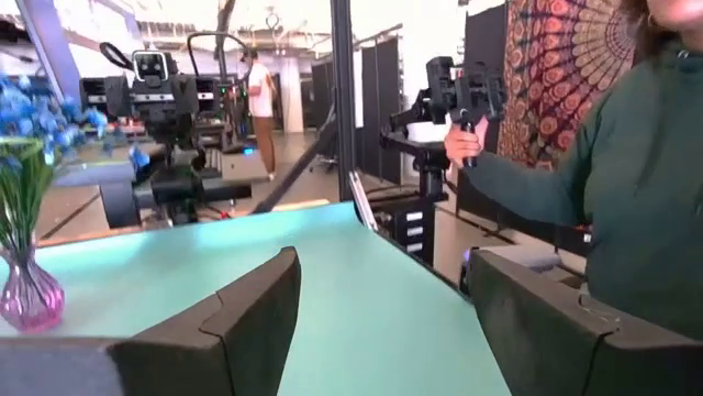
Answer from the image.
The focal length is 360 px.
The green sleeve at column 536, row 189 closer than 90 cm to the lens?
Yes.
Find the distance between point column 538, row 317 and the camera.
7.2 cm.
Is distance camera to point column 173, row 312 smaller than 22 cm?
No.
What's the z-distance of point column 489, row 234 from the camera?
305.5 cm.
